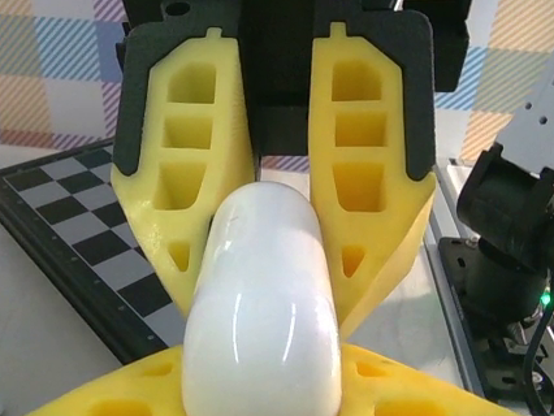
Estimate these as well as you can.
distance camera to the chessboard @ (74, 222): 48.2 cm
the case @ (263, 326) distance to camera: 6.3 cm
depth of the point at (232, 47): 11.4 cm
